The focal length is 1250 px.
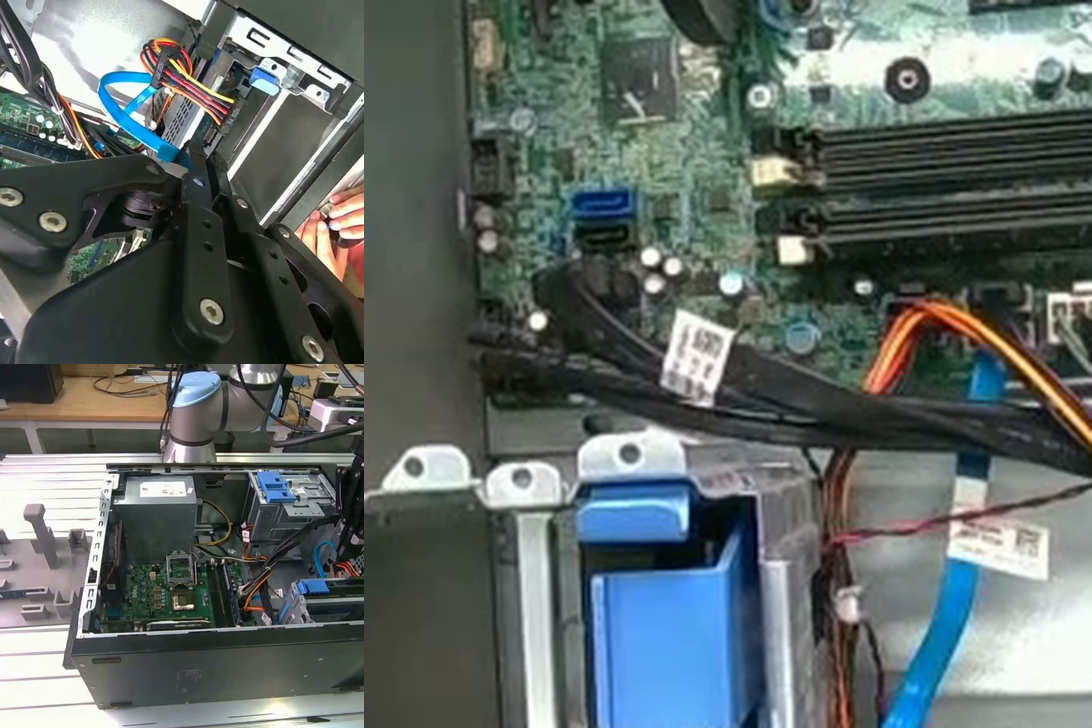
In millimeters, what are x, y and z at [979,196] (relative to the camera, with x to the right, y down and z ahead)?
(64, -42, 324)

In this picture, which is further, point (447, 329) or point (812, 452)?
point (447, 329)

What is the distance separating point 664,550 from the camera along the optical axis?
203mm

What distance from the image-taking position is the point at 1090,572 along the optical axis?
33.8 cm

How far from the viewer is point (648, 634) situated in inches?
7.67

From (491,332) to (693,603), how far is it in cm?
14.5

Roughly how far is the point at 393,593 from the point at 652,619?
11.6 cm

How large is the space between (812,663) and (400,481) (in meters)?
0.096

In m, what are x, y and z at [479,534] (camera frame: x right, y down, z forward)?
(-0.070, 0.048, 0.352)

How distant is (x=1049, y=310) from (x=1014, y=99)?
0.058 m

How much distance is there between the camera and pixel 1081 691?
1.105 ft

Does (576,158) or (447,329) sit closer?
(447,329)

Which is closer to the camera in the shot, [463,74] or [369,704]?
[369,704]

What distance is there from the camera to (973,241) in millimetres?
310

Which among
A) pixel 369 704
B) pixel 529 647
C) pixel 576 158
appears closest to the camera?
pixel 529 647

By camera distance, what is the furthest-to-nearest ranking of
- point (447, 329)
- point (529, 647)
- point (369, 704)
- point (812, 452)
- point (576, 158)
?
point (576, 158) > point (447, 329) > point (812, 452) > point (369, 704) > point (529, 647)

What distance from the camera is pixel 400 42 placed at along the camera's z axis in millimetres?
313

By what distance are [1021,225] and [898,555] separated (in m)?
0.100

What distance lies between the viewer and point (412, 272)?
0.306 m

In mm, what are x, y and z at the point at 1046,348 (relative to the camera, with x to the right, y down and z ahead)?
(79, -4, 312)

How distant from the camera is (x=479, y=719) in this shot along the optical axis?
1.097ft

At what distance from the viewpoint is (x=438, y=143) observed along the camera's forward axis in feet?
1.084

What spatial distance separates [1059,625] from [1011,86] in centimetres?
14.5
